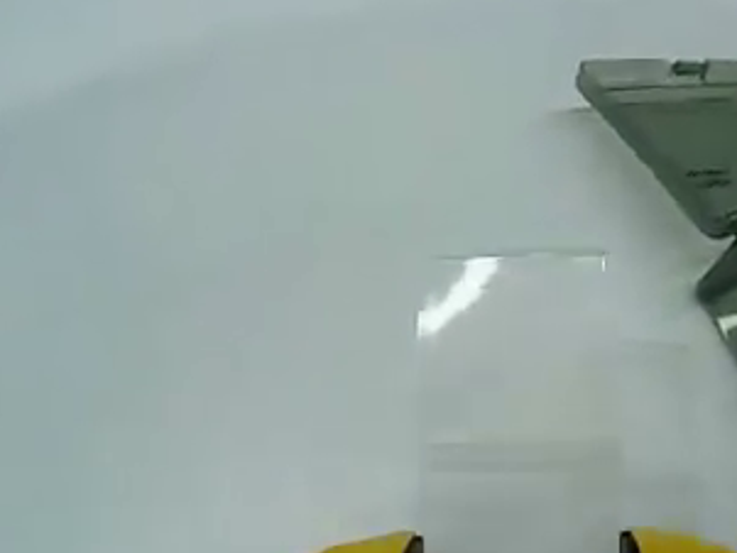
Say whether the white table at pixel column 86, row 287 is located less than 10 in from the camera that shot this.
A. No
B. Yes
B.
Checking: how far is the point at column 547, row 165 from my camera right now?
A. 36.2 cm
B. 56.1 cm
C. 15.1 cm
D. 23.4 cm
D.
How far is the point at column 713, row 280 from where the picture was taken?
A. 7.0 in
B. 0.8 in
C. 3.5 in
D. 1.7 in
A.
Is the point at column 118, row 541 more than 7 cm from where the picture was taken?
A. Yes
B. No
A.
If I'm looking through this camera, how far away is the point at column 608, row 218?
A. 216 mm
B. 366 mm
A.
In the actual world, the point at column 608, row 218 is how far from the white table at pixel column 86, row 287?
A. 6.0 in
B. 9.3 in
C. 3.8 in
B.
